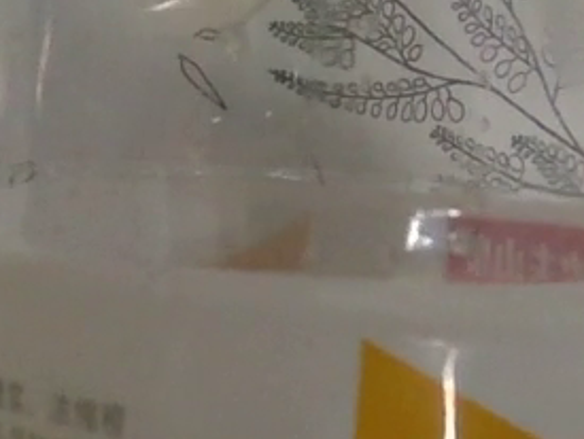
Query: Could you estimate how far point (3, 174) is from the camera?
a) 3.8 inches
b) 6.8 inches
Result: a) 3.8 inches
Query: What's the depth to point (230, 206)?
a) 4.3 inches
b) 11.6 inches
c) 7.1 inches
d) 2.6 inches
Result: a) 4.3 inches
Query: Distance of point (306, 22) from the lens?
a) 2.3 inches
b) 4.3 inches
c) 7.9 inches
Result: b) 4.3 inches
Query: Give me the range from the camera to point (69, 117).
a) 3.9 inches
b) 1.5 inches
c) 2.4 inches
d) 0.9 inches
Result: a) 3.9 inches
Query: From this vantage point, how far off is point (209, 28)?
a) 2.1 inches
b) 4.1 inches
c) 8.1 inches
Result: b) 4.1 inches
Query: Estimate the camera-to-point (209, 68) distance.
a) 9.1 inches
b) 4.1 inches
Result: b) 4.1 inches
